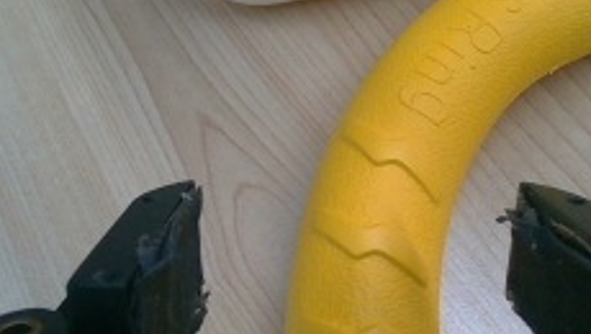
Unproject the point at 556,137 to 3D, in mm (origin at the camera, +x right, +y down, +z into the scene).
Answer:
(90, -10, 190)

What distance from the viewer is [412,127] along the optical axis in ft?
0.499

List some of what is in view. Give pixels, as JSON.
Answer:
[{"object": "ring", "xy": [407, 114]}]

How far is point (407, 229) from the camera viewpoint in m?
0.140

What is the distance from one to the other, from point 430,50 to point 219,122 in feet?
0.255

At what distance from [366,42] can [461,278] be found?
94mm

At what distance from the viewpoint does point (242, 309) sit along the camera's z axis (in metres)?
0.170

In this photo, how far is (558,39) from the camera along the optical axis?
0.170 metres

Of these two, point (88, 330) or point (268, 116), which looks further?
point (268, 116)

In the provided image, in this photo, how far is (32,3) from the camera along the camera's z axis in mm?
227

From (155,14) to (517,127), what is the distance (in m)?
0.142

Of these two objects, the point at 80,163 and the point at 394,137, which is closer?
the point at 394,137

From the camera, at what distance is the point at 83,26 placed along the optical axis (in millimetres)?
221

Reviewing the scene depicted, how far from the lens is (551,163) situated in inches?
7.32

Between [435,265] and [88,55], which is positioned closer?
[435,265]

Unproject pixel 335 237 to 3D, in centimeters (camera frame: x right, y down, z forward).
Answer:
(1.0, 1.8, 14.0)

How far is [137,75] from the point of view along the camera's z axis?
0.688 feet

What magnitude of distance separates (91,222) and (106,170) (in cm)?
1.9
